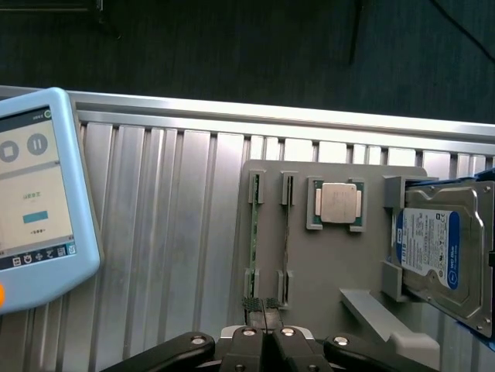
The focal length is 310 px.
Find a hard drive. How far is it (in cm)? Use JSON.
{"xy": [442, 242], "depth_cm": 24.2}
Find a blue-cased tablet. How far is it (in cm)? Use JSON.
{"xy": [50, 251], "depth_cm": 32.3}
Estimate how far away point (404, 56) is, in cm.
122.9
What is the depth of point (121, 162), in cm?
36.3
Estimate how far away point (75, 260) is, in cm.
31.9
